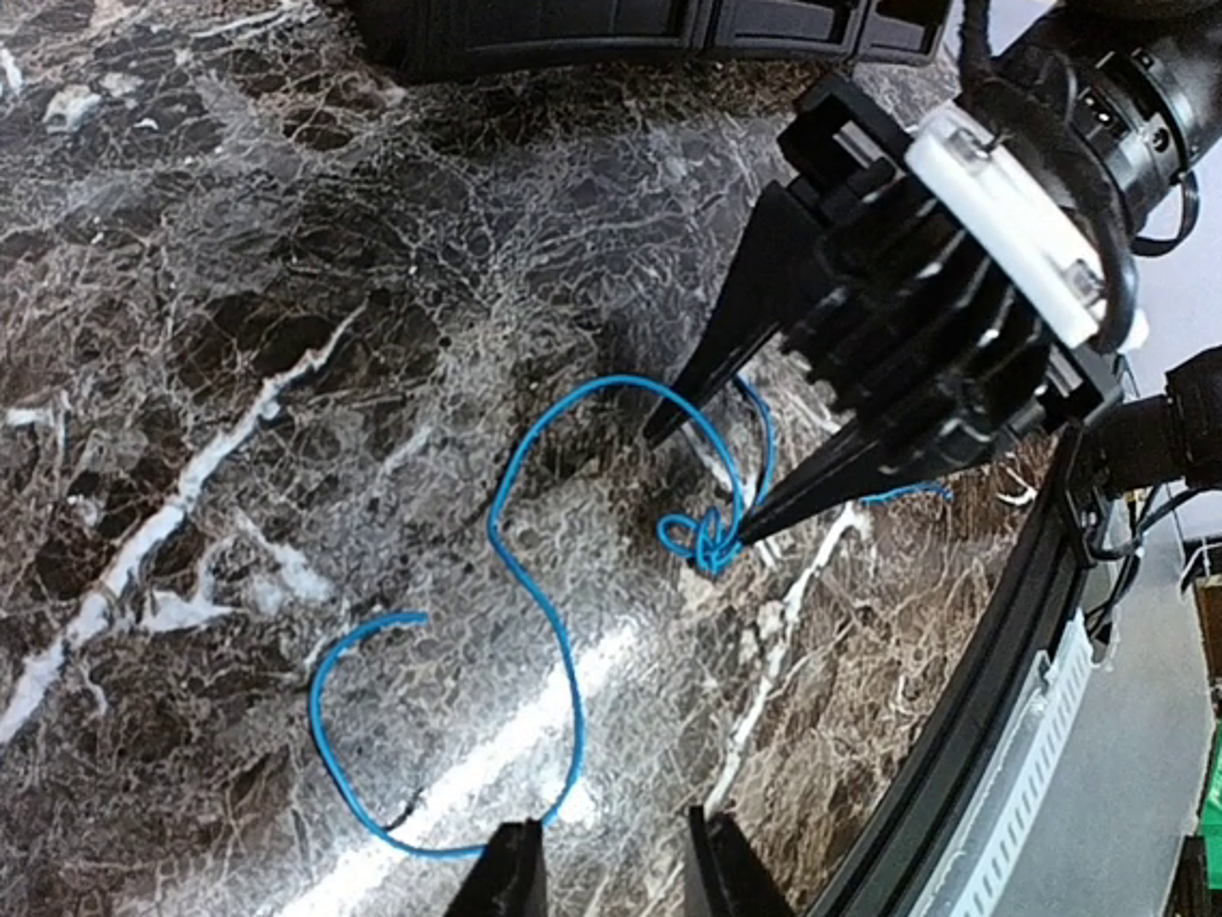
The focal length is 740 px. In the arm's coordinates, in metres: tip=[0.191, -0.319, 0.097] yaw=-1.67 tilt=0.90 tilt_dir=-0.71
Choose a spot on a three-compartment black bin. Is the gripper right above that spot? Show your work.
Three-compartment black bin: at (448, 7)
Going straight down, the gripper lands at: (617, 849)
Gap right in the picture ~ -0.021 m
Gap up in the picture ~ 0.180 m
Picture right, in the arm's axes = (cos(yaw), sin(yaw)) = (cos(-1.67), sin(-1.67)) = (-0.099, -0.995)
Picture up, in the arm's axes = (-sin(yaw), cos(yaw)) = (0.995, -0.099)
Move = gap right * picture right + gap up * picture up = -0.021 * (-0.099, -0.995) + 0.180 * (0.995, -0.099) = (0.181, 0.003) m
New position = tip + move = (0.191, -0.319) + (0.181, 0.003) = (0.372, -0.316) m
Length of the move = sqrt(0.181**2 + 0.003**2) = 0.181 m
Lined up (within 0.02 m)? 0.181 >= 0.02, so no
